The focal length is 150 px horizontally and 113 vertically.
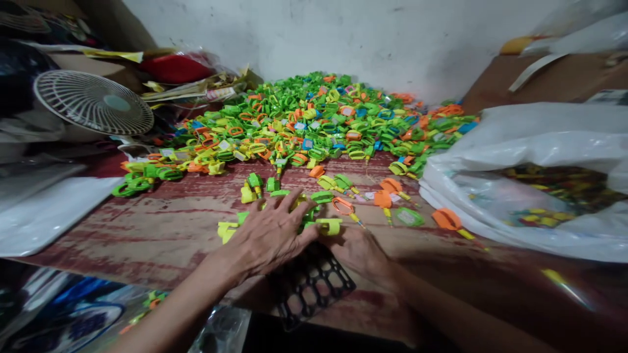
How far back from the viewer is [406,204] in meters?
0.386

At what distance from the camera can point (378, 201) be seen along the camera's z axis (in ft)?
1.252

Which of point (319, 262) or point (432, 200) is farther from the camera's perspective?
point (432, 200)

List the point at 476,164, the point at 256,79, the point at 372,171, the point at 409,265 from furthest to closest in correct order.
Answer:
1. the point at 256,79
2. the point at 372,171
3. the point at 476,164
4. the point at 409,265

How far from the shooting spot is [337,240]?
0.852ft

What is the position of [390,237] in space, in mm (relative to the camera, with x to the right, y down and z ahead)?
(169, 167, 320)

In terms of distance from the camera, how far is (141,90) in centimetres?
70.9

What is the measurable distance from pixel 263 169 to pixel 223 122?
17.10 inches

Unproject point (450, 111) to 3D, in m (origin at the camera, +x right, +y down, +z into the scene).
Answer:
(0.799, -0.496, 0.870)

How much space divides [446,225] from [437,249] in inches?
3.05

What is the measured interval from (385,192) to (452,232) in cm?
17.0

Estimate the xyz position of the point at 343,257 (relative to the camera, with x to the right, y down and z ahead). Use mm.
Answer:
(53, 161, 233)

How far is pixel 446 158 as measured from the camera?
0.375m

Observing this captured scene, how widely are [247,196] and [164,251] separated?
0.209 metres

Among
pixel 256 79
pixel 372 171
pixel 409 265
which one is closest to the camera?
pixel 409 265

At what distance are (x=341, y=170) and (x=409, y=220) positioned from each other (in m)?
0.259

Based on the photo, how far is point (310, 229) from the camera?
200mm

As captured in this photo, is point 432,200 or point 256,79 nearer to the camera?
point 432,200

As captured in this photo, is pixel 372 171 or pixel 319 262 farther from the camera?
pixel 372 171

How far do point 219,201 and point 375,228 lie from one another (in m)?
0.398

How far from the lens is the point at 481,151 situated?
1.151 ft

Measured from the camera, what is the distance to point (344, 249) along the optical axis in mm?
242

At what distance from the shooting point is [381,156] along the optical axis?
0.574 m
